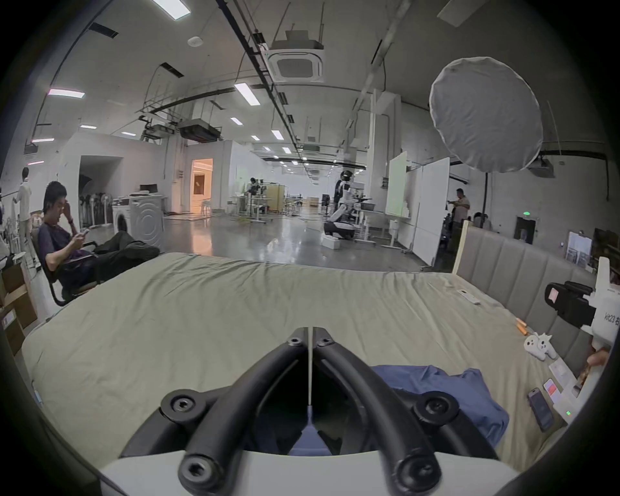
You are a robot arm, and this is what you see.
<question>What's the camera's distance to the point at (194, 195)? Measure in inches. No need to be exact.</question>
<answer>252</answer>
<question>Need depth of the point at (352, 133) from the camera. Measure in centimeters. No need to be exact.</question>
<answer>636</answer>
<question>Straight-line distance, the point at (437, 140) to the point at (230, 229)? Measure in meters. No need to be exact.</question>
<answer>8.25</answer>
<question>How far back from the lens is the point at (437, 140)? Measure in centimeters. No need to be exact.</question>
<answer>546</answer>
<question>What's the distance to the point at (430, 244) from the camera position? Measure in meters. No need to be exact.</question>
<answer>2.62</answer>
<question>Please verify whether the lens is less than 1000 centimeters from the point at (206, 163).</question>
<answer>yes</answer>
